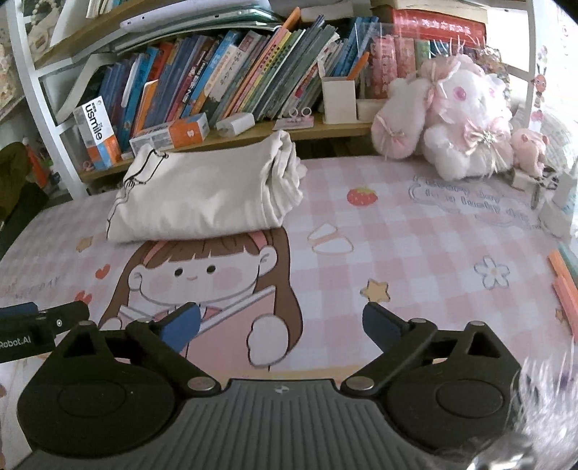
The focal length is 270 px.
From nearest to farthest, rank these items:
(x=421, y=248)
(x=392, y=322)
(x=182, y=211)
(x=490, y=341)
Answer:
(x=490, y=341) < (x=392, y=322) < (x=421, y=248) < (x=182, y=211)

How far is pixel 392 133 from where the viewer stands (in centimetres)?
34.2

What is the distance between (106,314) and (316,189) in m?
0.291

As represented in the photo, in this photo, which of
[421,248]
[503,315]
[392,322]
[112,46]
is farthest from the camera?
[112,46]

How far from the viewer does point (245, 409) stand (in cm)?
4.9

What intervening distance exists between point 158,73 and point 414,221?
48.7cm

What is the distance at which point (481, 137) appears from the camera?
265 mm

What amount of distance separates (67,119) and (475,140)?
736 mm

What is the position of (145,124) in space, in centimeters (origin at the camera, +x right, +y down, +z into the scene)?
(-26.8, -23.4, 45.7)

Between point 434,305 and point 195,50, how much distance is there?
19.43 inches

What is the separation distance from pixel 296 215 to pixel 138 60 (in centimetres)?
41.9

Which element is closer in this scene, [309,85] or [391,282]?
[391,282]

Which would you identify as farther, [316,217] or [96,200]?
[96,200]

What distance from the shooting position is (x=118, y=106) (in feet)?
1.404

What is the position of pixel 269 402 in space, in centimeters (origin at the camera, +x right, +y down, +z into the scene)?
(-0.2, 3.5, 5.1)

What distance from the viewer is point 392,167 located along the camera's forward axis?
358mm

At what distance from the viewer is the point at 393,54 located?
344 mm

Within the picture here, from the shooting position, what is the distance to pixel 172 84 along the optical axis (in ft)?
1.334

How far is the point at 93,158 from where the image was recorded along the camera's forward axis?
43.2 centimetres

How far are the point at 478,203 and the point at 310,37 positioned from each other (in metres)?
0.360

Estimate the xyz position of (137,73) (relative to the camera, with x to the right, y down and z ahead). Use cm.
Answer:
(-26.9, -31.7, 38.5)

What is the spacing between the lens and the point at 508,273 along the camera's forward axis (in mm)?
196

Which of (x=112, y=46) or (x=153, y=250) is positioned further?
(x=112, y=46)
